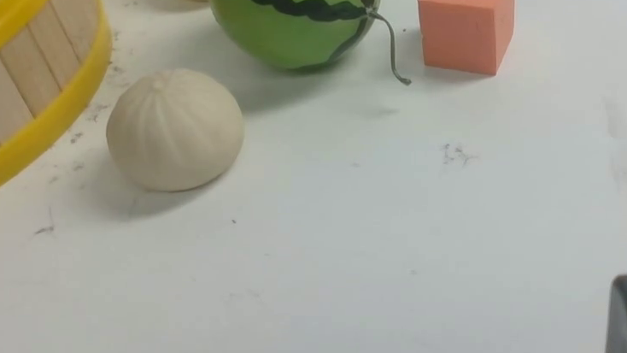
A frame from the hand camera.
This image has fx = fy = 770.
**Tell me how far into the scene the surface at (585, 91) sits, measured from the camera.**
About 31.7cm

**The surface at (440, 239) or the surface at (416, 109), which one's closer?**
The surface at (440, 239)

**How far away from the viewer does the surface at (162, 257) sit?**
About 30.0cm

